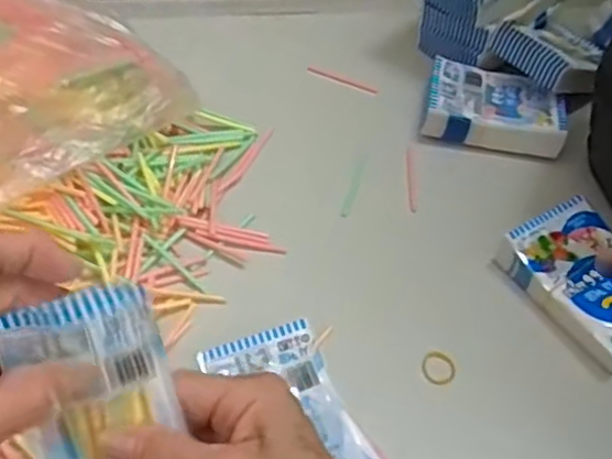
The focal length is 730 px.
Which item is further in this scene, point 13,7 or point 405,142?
point 405,142

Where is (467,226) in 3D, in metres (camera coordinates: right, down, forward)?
(0.113, -0.002, 0.512)

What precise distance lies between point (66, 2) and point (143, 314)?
31.3cm

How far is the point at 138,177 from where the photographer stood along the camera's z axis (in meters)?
0.512

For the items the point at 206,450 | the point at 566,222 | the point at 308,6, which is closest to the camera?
the point at 206,450

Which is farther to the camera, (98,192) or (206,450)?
(98,192)

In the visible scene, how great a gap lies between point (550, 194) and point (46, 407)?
15.38 inches

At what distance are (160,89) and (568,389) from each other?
335 millimetres

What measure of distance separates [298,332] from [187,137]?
0.608 feet

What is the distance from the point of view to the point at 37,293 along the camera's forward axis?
29.8cm

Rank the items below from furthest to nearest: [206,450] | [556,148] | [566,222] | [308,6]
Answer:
[308,6] > [556,148] > [566,222] > [206,450]

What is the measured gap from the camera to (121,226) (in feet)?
1.622

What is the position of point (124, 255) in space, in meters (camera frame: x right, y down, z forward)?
(-0.117, 0.017, 0.478)

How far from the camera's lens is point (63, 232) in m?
0.478

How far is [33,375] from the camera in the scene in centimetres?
27.5

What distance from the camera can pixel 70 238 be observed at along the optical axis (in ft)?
1.559

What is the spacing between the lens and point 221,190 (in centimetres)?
52.9

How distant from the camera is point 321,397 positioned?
42.5 centimetres

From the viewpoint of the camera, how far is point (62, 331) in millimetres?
293

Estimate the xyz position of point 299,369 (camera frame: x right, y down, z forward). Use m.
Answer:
(-0.004, 0.083, 0.434)

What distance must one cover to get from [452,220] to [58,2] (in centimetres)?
31.8

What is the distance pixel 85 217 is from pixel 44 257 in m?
0.206

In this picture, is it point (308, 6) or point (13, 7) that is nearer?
point (13, 7)
